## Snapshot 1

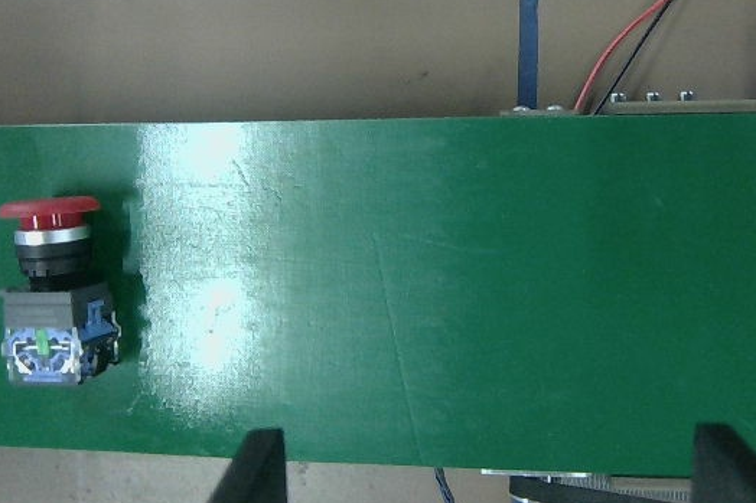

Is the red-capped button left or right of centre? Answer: left
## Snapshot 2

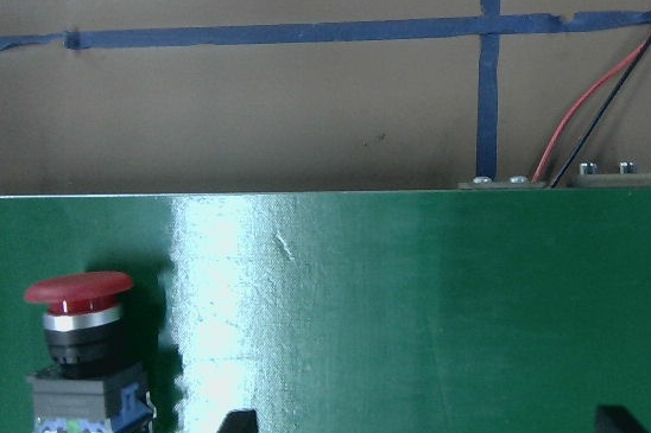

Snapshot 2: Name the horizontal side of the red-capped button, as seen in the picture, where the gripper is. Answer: right
